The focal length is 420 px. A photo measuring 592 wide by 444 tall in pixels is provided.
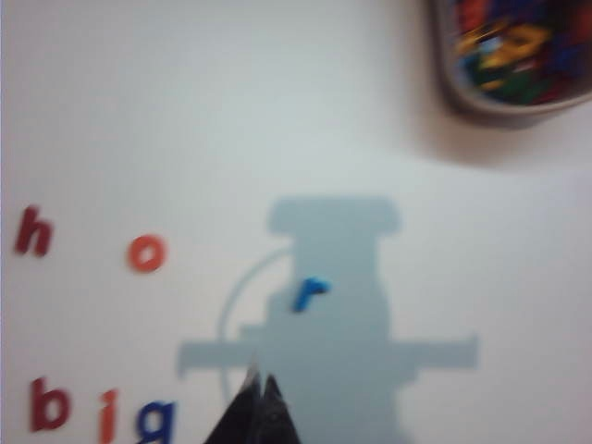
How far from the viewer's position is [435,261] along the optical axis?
0.29 m

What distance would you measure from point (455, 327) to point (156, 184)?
23.1cm

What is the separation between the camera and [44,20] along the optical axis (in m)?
0.32

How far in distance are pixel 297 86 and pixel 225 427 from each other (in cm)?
27.2

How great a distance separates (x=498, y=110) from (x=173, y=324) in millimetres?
251

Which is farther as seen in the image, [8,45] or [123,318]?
[8,45]

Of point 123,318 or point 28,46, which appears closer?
point 123,318

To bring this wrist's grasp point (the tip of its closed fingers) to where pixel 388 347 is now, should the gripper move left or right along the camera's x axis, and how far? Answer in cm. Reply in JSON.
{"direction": "right", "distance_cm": 6.7}

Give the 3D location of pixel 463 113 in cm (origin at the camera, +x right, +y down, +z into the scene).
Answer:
(11.9, -7.9, 30.9)

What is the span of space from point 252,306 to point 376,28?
0.23 metres

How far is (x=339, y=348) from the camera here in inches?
11.19

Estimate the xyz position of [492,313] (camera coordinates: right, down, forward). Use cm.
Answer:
(13.0, 6.3, 28.8)

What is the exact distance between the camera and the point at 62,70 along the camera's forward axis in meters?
0.31

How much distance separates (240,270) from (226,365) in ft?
0.21

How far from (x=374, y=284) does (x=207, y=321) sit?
11.7cm

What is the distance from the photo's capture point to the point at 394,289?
0.29 meters

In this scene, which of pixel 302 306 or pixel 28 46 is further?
pixel 28 46

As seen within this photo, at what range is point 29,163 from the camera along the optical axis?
303 mm

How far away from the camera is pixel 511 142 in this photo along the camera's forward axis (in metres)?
0.31

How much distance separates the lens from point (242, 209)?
299 mm

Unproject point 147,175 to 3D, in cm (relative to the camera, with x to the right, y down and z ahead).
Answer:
(-11.0, -3.3, 30.2)

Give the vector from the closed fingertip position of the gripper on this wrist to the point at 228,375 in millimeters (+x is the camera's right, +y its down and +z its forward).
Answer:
(-40, 66, 185)

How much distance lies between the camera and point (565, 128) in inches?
12.12

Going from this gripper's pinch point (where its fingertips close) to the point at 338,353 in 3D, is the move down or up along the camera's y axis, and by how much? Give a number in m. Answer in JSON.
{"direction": "down", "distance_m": 0.052}

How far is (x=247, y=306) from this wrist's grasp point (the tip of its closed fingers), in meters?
0.20
